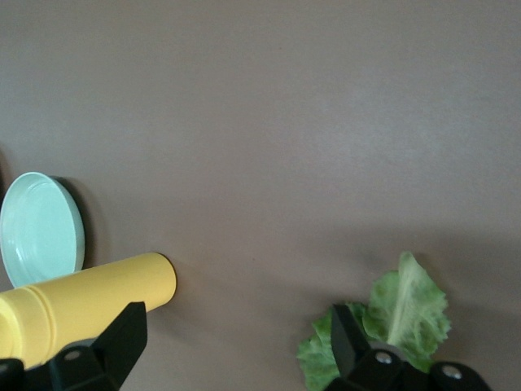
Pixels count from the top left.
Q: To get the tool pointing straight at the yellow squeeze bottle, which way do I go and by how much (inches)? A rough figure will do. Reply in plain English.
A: Needs 6 inches to the left and 2 inches down to point at the yellow squeeze bottle.
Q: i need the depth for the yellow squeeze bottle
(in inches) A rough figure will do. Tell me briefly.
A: Roughly 9 inches.
